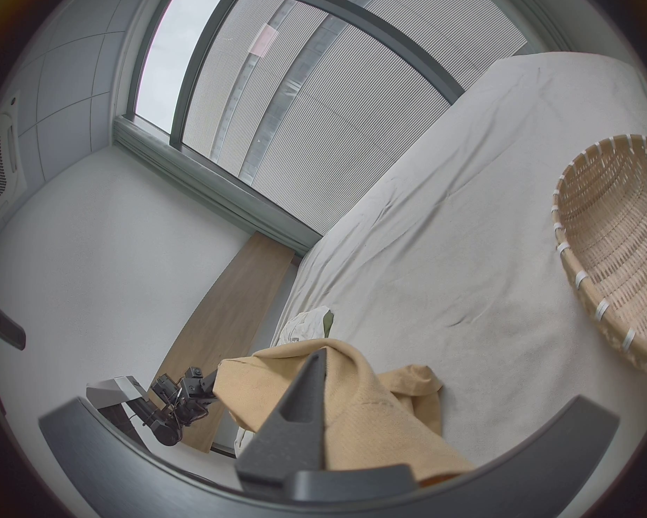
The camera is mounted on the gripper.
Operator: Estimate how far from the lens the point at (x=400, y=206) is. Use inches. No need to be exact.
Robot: 23 inches
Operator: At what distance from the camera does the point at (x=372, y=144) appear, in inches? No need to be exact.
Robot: 39 inches
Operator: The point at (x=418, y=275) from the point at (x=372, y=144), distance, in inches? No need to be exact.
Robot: 39 inches
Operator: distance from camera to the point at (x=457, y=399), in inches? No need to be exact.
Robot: 6 inches
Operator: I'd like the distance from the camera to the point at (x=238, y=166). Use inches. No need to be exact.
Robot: 51 inches
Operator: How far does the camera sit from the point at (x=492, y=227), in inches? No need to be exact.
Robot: 10 inches
